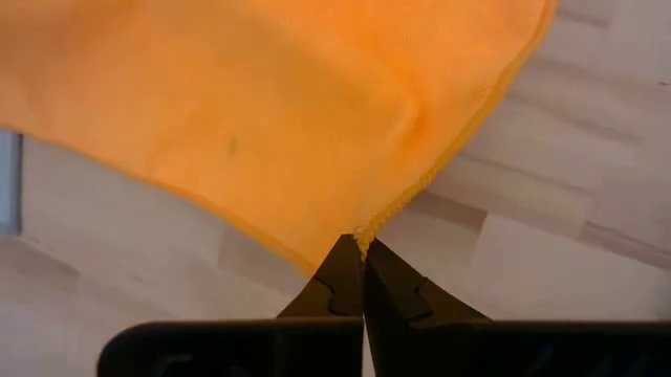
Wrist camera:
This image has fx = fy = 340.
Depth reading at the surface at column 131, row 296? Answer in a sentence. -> The depth is 9.7 inches.
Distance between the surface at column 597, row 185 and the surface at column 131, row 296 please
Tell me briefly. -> Close to 12.2 inches.
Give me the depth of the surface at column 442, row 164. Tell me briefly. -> 7.7 inches, roughly.
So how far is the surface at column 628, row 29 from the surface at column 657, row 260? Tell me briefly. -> 4.9 inches or so.
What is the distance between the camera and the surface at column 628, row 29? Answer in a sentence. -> I'd say 7.0 inches.
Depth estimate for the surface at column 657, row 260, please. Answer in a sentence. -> I'd say 7.1 inches.
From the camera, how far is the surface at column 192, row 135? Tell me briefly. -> Around 8.6 inches.
